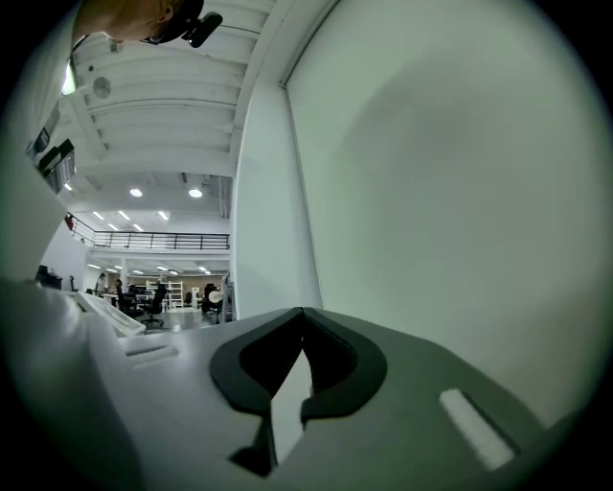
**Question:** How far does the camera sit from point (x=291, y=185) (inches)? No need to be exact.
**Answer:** 18in.

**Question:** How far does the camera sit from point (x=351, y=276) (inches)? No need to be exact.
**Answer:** 10in.

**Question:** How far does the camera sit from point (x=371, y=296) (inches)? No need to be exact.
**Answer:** 9in.

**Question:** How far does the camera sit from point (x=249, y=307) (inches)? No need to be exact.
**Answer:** 11in.

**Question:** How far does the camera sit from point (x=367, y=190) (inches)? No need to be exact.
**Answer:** 9in.

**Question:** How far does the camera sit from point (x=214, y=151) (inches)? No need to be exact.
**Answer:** 55in.

